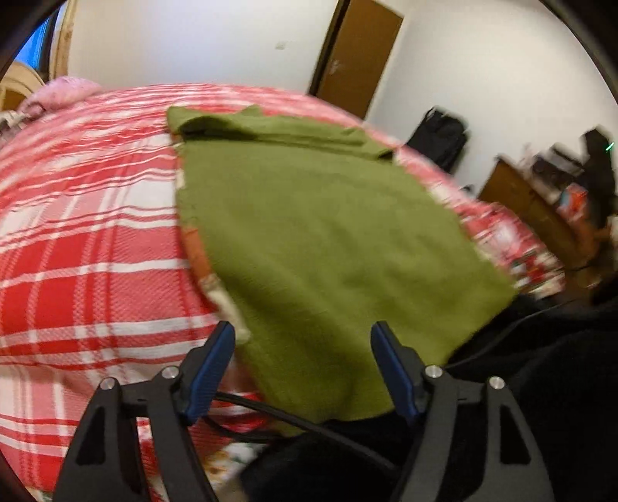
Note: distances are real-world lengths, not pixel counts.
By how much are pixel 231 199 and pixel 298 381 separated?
0.491ft

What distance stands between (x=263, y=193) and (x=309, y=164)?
114 millimetres

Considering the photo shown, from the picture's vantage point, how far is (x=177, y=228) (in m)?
0.15

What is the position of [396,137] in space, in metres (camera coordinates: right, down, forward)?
(1.099, -1.471, 2.329)

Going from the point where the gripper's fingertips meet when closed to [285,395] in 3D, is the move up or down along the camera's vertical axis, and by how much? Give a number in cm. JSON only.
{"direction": "down", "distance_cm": 3.4}

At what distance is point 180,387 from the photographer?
0.210ft

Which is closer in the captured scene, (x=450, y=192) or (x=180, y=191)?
(x=180, y=191)

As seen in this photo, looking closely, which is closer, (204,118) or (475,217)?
(204,118)

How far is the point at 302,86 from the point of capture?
2.06 meters

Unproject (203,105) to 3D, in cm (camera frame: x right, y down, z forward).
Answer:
(-25.7, -41.0, 47.7)

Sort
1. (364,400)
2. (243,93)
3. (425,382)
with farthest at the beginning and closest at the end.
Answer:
(243,93)
(364,400)
(425,382)

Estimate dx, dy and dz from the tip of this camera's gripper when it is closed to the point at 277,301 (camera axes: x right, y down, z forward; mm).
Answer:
(-14, -13, 4)

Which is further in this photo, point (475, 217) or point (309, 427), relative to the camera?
point (475, 217)

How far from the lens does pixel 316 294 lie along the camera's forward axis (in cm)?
14.7

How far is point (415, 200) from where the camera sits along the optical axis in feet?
1.06

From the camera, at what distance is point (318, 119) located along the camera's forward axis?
0.62 meters

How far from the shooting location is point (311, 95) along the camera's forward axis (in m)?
2.14

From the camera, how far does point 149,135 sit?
275 mm

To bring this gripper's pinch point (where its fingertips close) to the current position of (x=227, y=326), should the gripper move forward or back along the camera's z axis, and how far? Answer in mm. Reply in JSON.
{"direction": "back", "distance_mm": 32}

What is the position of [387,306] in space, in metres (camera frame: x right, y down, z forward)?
(0.065, 0.033, 0.170)

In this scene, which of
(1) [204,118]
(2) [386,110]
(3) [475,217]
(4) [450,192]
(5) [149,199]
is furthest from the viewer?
(2) [386,110]

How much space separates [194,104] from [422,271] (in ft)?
2.12

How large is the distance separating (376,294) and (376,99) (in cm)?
319.1

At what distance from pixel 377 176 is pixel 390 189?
0.124ft

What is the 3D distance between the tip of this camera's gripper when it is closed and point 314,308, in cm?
1.2

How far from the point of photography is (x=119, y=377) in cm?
8.1

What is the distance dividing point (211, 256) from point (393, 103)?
304.8 cm
